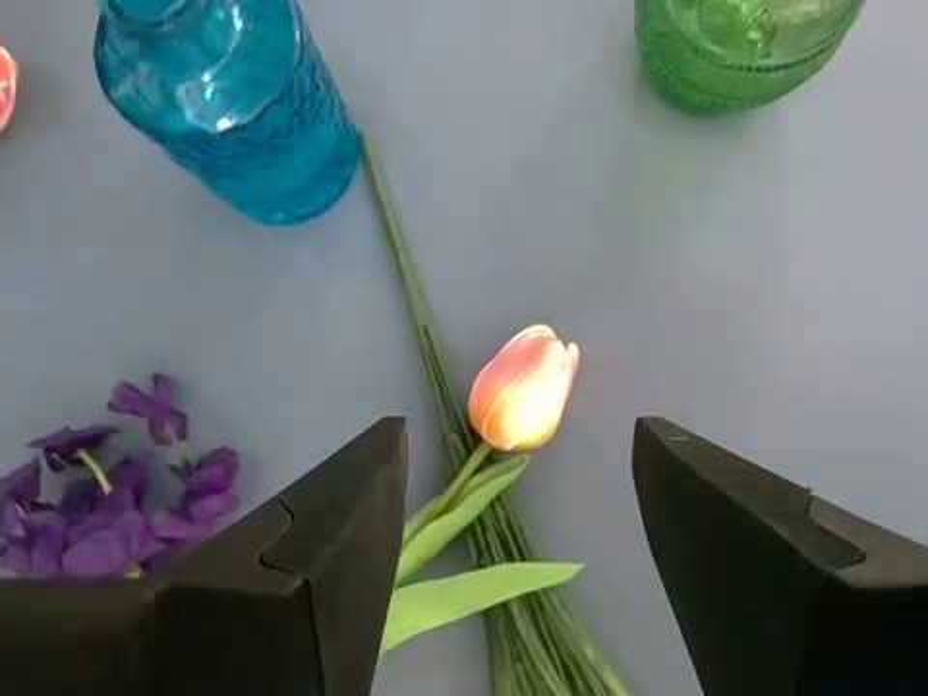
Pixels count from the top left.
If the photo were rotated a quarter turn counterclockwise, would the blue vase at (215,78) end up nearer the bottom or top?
Bottom
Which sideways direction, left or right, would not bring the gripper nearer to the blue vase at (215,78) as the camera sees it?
Right
